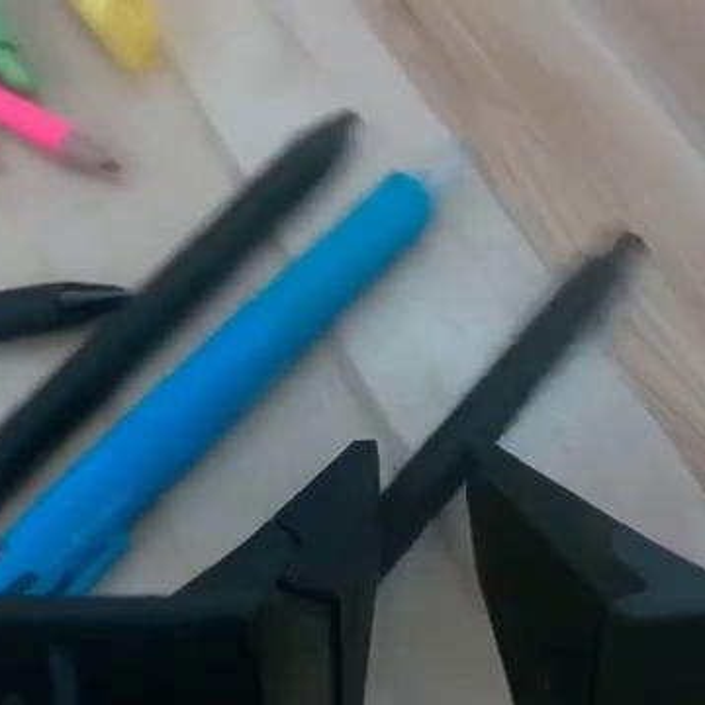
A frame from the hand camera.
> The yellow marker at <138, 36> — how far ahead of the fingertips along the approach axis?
That'd be 6.5 cm.
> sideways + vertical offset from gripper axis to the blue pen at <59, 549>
Shift it 6.2 cm left and 1.2 cm down.
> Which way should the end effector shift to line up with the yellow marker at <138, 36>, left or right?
The yellow marker at <138, 36>? left.
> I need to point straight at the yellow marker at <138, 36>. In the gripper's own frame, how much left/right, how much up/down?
It's 6.2 cm left and 7.3 cm up in the gripper's frame.
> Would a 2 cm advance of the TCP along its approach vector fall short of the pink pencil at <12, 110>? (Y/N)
Y.
